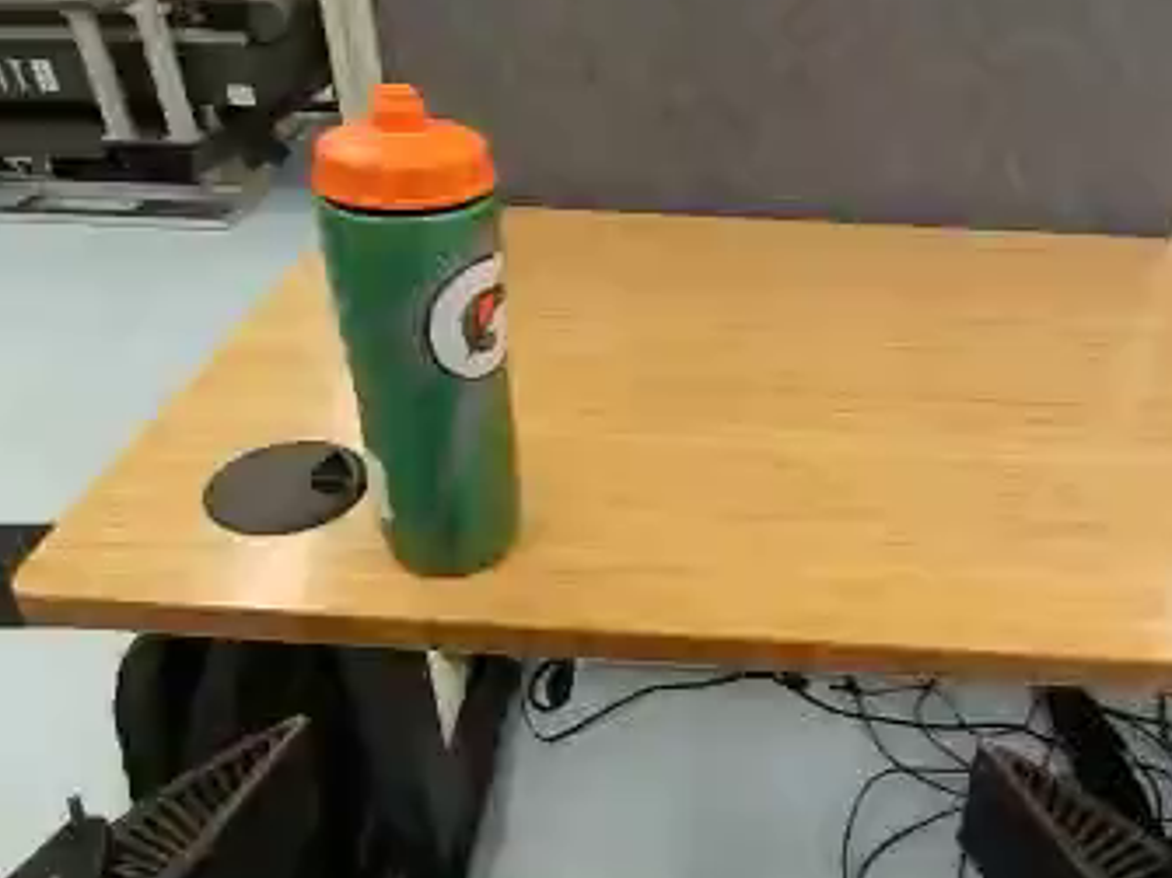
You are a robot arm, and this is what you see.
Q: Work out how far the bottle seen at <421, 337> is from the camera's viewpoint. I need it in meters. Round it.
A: 0.33 m
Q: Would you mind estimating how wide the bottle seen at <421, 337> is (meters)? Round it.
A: 0.07 m
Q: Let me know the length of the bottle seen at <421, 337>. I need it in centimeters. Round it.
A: 21 cm
